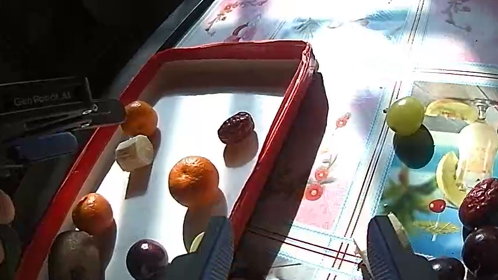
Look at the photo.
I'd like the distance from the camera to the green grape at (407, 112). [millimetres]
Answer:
roughly 211 millimetres
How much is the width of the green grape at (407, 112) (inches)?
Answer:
roughly 0.9 inches
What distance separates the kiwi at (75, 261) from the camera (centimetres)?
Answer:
roughly 20.5 centimetres
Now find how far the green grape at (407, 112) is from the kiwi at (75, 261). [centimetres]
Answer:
roughly 25.3 centimetres
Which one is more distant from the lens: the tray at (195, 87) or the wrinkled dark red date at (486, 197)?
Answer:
the tray
